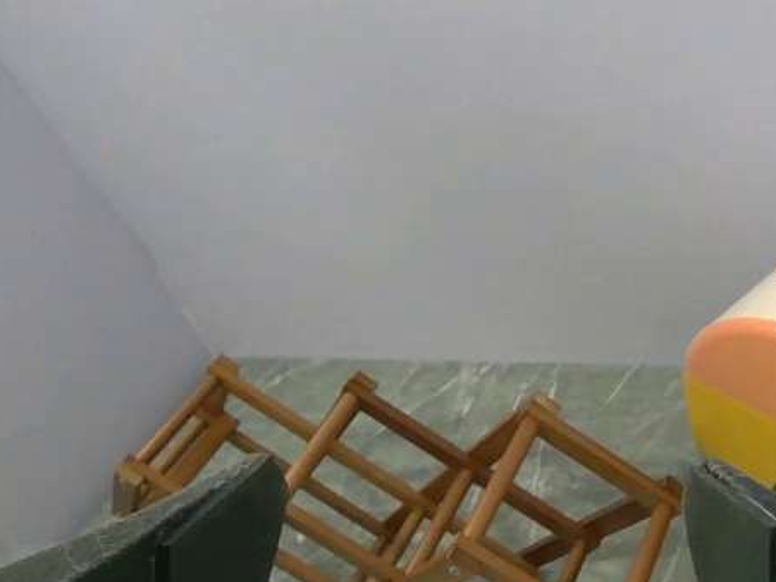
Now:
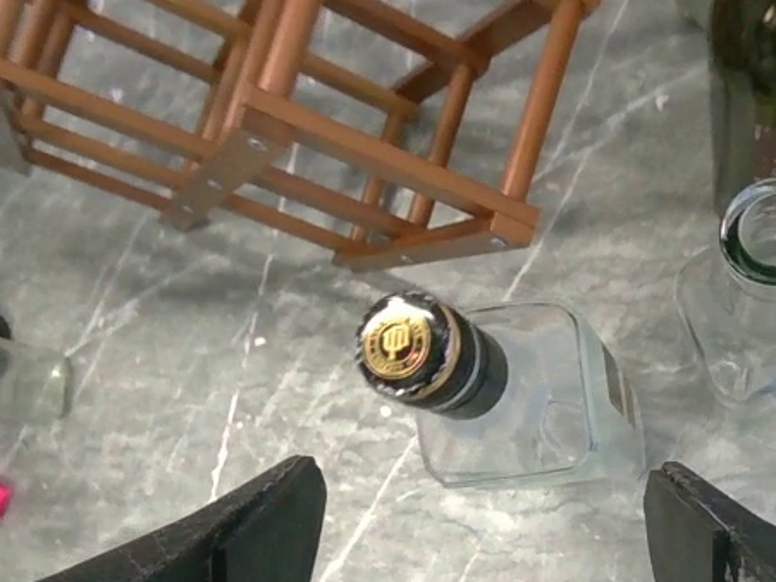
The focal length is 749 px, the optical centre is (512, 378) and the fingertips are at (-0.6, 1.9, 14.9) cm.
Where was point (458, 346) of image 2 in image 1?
out of view
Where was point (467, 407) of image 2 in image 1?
out of view
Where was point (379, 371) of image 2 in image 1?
out of view
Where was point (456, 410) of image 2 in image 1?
out of view
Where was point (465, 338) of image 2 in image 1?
out of view
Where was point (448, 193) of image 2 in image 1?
out of view
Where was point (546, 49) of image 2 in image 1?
[647, 532]
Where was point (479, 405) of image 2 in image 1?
out of view
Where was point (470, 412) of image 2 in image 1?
out of view
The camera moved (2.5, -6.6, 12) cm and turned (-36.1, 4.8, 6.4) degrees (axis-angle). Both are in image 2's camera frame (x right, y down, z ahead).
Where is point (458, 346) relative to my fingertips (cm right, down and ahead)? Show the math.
Same point in image 1: out of view, so can't triangulate
Depth ~ 19.1 cm
Right of the camera = (x - centre x) * depth / focal length = (458 - 512) * 19.1 / 749 = -1.4 cm
Down from the camera = (y - centre y) * depth / focal length = (346 - 378) * 19.1 / 749 = -0.8 cm
From the fingertips = (right, down, depth) - fingertips = (-1.4, -0.8, 19.1) - (-0.6, 1.9, 14.9) = (-0.8, -2.7, 4.2) cm
Between the fingers? no
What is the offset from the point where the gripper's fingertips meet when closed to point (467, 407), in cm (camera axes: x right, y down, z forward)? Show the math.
Same point in image 1: out of view, so can't triangulate
Depth ~ 21.6 cm
Right of the camera = (x - centre x) * depth / focal length = (467 - 512) * 21.6 / 749 = -1.3 cm
Down from the camera = (y - centre y) * depth / focal length = (407 - 378) * 21.6 / 749 = 0.8 cm
From the fingertips = (right, down, depth) - fingertips = (-1.3, 0.8, 21.6) - (-0.6, 1.9, 14.9) = (-0.7, -1.1, 6.7) cm
Between the fingers? no
